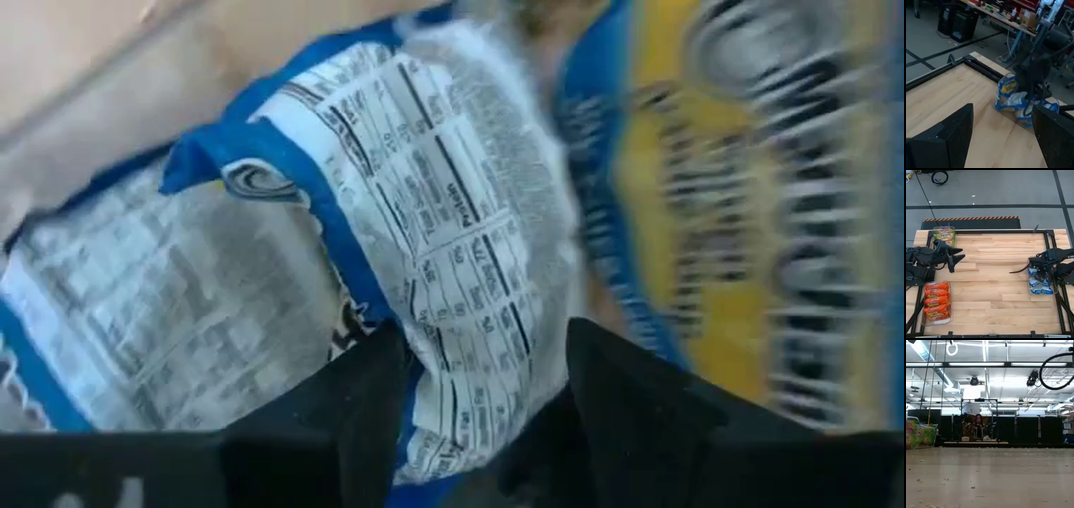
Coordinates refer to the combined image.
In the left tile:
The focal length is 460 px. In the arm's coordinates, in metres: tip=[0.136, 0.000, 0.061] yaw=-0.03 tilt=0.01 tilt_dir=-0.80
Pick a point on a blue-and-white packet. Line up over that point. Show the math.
Blue-and-white packet: at (452, 254)
Where the gripper would land: (491, 335)
Offset right in the image: about -0.010 m
Offset up in the image: about 0.022 m
Image right, in the arm's axes = (cos(yaw), sin(yaw)) = (cos(-0.03), sin(-0.03)) = (1.000, -0.030)
Image up, in the arm's axes = (-sin(yaw), cos(yaw)) = (0.030, 1.000)
Move = offset right * image right + offset up * image up = -0.010 * (1.000, -0.030) + 0.022 * (0.030, 1.000) = (-0.009, 0.022) m
Target = tip + move = (0.136, 0.000) + (-0.009, 0.022) = (0.127, 0.022) m
Distance to move = sqrt((-0.009)^2 + 0.022^2) = 0.024 m
Lined up to begin with (within 0.02 m)? 0.024 >= 0.02, so no
